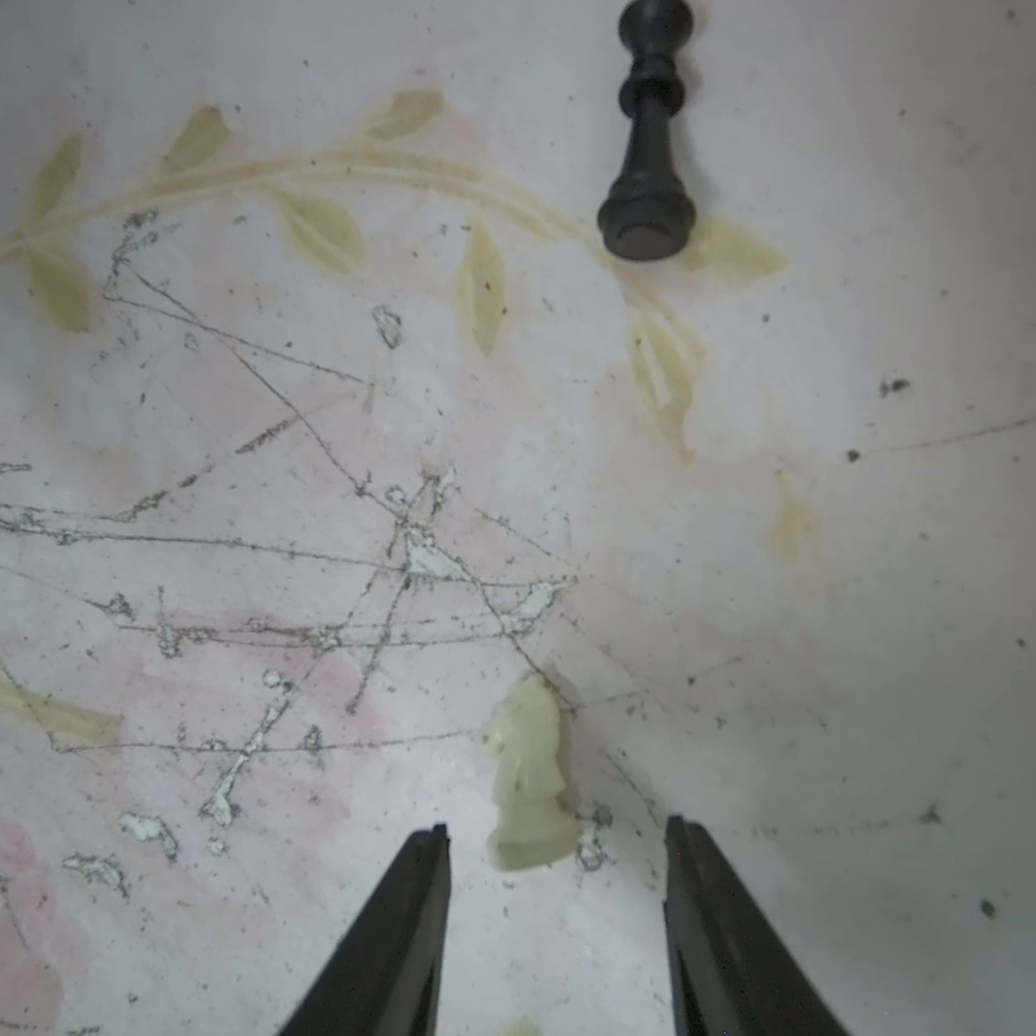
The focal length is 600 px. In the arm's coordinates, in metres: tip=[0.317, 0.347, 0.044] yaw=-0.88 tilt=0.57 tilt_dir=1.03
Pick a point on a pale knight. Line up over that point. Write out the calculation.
Pale knight: at (530, 784)
Going straight down, the gripper lands at: (573, 809)
Error right in the picture ≈ -0.008 m
Error up in the picture ≈ 0.004 m
Picture right, in the arm's axes = (cos(yaw), sin(yaw)) = (cos(-0.88), sin(-0.88)) = (0.637, -0.771)
Picture up, in the arm's axes = (-sin(yaw), cos(yaw)) = (0.771, 0.637)
Move = error right × picture right + error up × picture up = -0.008 × (0.637, -0.771) + 0.004 × (0.771, 0.637) = (-0.002, 0.009) m
Target = tip + move = (0.317, 0.347) + (-0.002, 0.009) = (0.315, 0.356) m
Length of the move = √((-0.002)² + 0.009²) = 0.009 m
Lined up before moving (within 0.02 m)? 0.009 < 0.02, so yes
